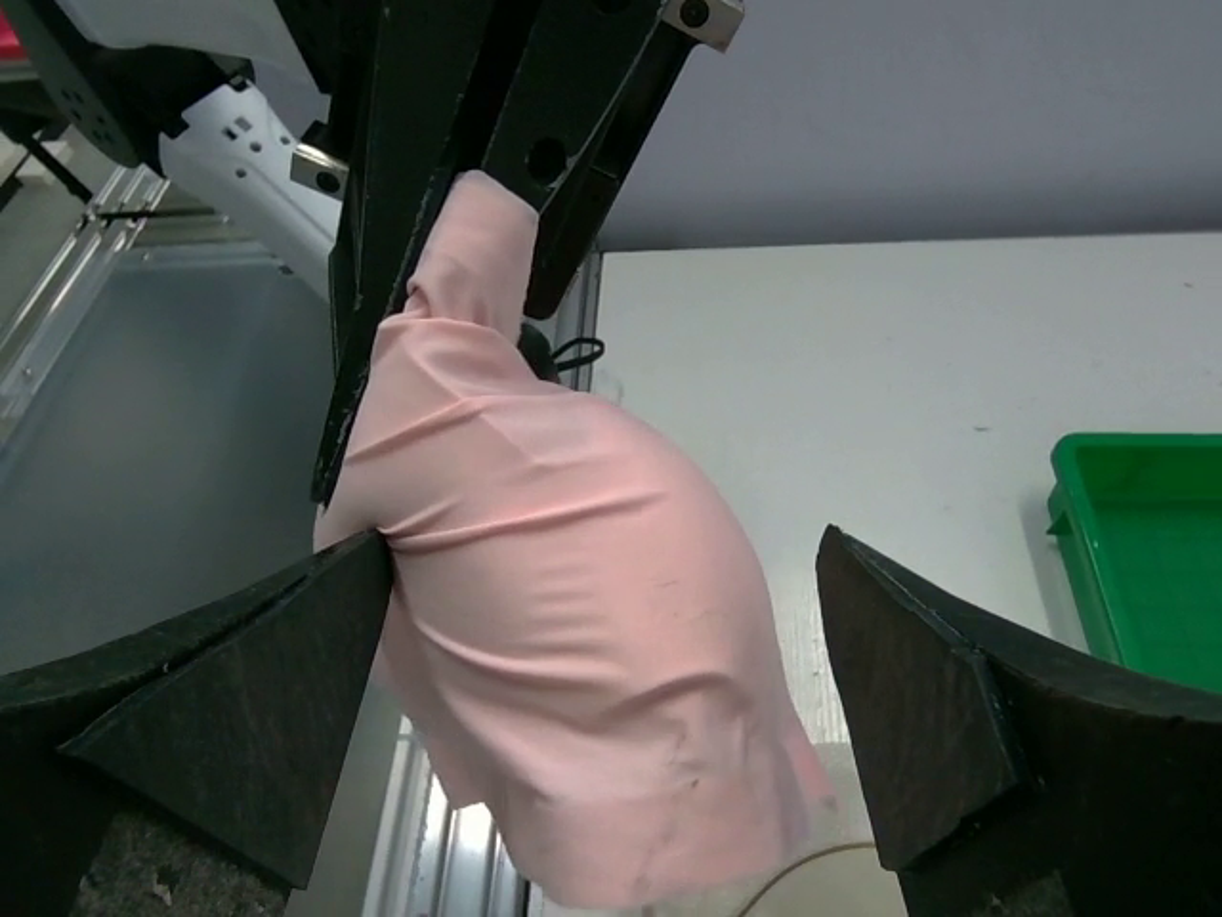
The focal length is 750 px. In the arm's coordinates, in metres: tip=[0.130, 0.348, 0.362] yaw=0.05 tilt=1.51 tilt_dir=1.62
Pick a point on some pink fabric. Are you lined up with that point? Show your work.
Pink fabric: at (583, 658)
Going straight down, the gripper lands at: (599, 547)
Error right in the image ≈ -0.002 m
Error up in the image ≈ -0.025 m
Image right, in the arm's axes = (cos(yaw), sin(yaw)) = (cos(0.05), sin(0.05)) = (0.999, 0.050)
Image up, in the arm's axes = (-sin(yaw), cos(yaw)) = (-0.050, 0.999)
Move = error right * image right + error up * image up = -0.002 * (0.999, 0.050) + (-0.025) * (-0.050, 0.999) = (-0.001, -0.025) m
Target = tip + move = (0.130, 0.348) + (-0.001, -0.025) = (0.129, 0.323) m
Distance to move = sqrt((-0.001)^2 + (-0.025)^2) = 0.025 m
Lined up (within 0.02 m)? 0.025 >= 0.02, so no
